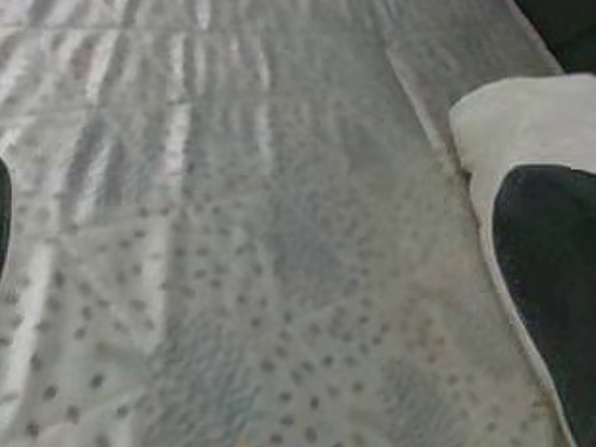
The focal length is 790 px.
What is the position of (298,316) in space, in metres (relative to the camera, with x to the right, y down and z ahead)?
(0.000, 0.055, 0.481)

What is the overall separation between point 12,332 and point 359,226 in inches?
11.78

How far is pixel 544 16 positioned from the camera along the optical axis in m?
1.25

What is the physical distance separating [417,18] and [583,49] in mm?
259

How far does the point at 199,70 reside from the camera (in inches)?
25.33

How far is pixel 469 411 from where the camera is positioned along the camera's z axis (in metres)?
0.51

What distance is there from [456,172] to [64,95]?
39.3cm

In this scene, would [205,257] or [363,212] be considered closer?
[205,257]

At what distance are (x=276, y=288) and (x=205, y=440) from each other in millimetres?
130

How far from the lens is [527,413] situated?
54.1 cm

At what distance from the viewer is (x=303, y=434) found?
41.6 centimetres

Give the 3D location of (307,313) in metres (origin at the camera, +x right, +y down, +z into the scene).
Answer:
(0.006, 0.054, 0.489)

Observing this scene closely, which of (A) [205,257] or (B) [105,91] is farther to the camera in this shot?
(B) [105,91]

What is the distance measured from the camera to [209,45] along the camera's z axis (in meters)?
0.69

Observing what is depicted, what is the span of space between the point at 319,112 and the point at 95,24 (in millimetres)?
213

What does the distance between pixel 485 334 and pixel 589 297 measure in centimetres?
51.2

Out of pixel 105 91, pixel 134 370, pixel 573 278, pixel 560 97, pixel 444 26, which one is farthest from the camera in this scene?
pixel 444 26

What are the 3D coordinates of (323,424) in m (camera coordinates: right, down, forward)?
(0.012, 0.105, 0.429)

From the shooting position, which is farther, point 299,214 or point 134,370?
point 299,214

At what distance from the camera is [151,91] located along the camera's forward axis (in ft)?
1.91

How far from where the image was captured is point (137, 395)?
37.7 centimetres

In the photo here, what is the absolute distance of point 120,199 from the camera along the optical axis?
47.2 cm

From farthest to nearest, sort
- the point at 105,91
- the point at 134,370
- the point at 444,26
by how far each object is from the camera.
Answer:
the point at 444,26
the point at 105,91
the point at 134,370
